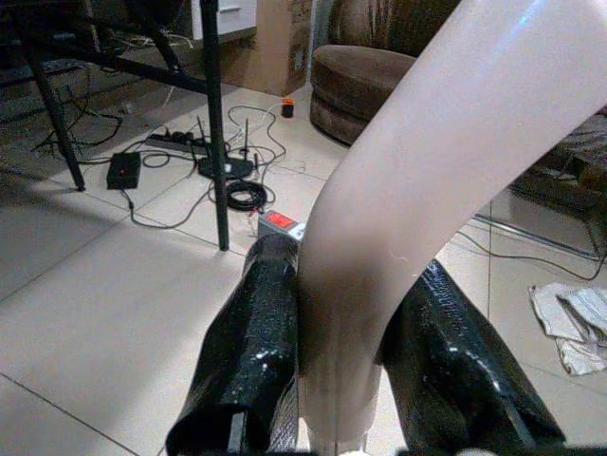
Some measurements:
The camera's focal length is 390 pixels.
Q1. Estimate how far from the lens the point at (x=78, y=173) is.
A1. approximately 109.8 cm

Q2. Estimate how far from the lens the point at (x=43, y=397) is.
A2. approximately 66.8 cm

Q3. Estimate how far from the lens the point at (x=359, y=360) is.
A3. approximately 7.3 cm

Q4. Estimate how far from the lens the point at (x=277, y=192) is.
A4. approximately 124.2 cm

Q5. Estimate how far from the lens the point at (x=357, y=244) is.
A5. approximately 5.9 cm

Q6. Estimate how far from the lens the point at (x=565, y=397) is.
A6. approximately 77.8 cm

